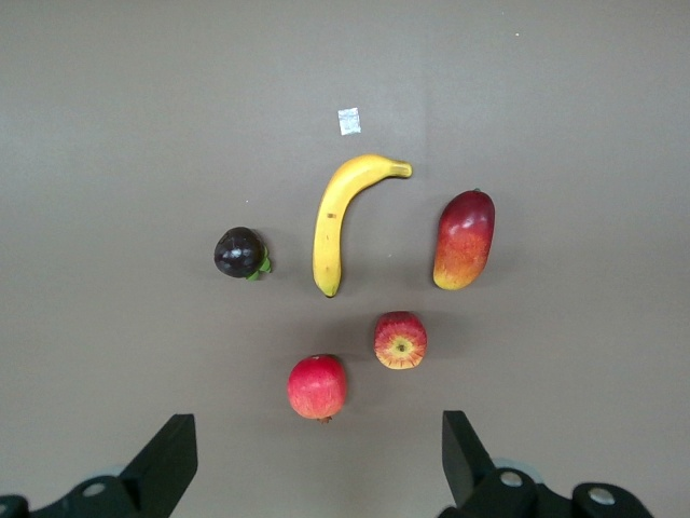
the banana depth: 50.0 centimeters
the apple aperture needed: 6.4 centimeters
the small pale tag seen at (347,122) to the apple seen at (399,340) dist: 27.0 centimeters
